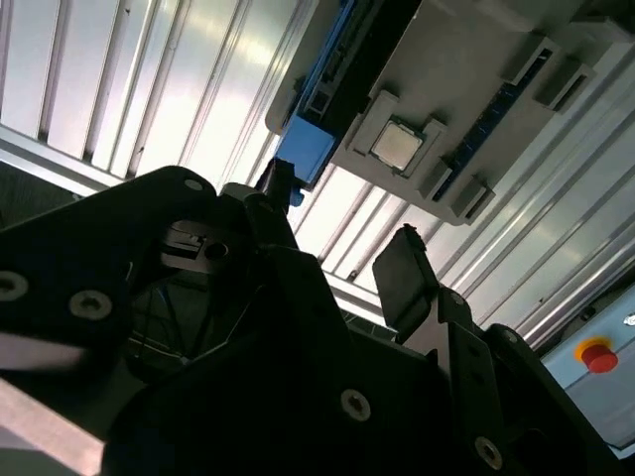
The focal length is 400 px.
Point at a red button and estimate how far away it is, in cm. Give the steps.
Position in the image: (600, 361)
Edges: (592, 346), (608, 371)
Size in pixels = √((608 − 592)² + (371 − 346)²) = 30 px
Actual size ≈ 2.9 cm
Distance from the camera = focal length × actual size ÷ size in pixels = 400 × 2.9 ÷ 30 = 38.7 cm
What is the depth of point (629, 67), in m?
0.307
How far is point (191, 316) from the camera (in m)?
1.530
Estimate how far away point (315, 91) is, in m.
0.175
